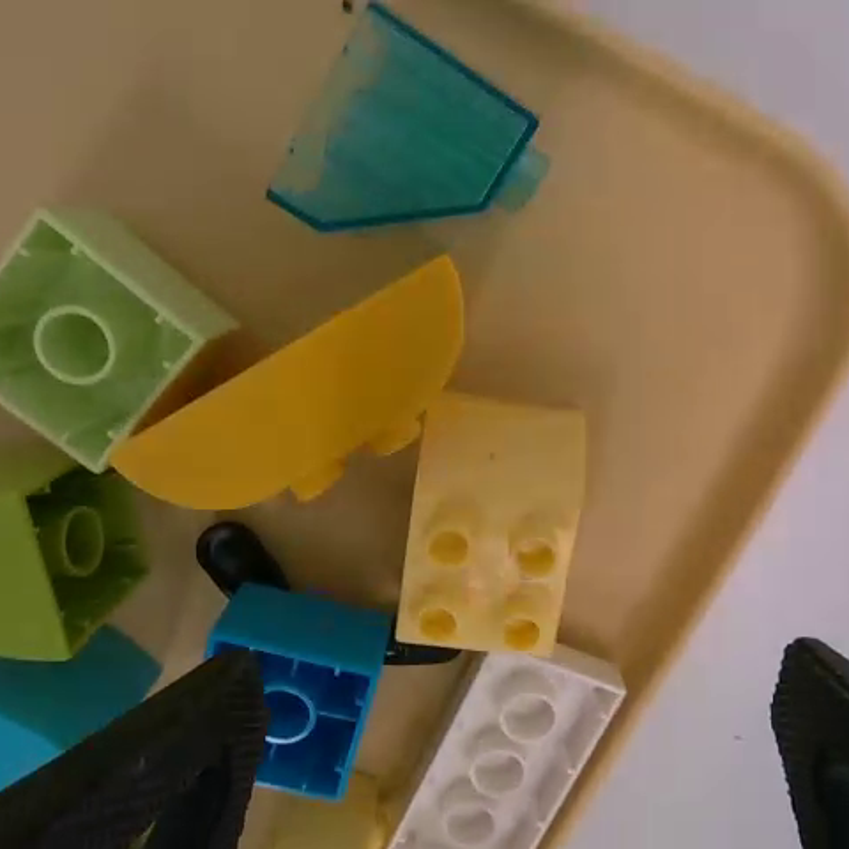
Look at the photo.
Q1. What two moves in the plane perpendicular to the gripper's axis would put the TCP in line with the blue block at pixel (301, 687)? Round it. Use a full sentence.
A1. Aligning the claw with the blue block at pixel (301, 687) in the end effector's frame takes 4 cm to the left and 3 cm down.

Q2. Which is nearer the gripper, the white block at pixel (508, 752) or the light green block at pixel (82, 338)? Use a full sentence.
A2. For the light green block at pixel (82, 338) versus the white block at pixel (508, 752), the item nearer the tool tip is the white block.

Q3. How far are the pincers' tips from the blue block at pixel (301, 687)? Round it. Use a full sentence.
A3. The distance from the fingertips to the blue block at pixel (301, 687) is 6 cm.

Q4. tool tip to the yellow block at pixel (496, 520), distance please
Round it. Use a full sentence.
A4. Measured from the fingertips, the yellow block at pixel (496, 520) is 4 cm away.

